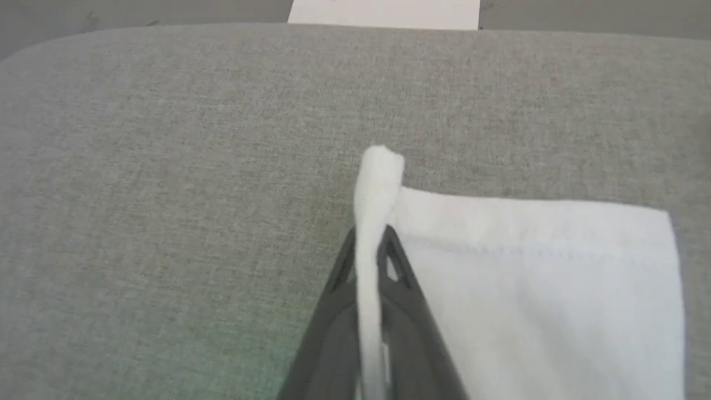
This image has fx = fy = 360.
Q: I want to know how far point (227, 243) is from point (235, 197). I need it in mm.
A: 17
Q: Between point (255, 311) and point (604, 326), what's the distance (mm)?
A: 101
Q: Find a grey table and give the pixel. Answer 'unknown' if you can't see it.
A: (110, 178)
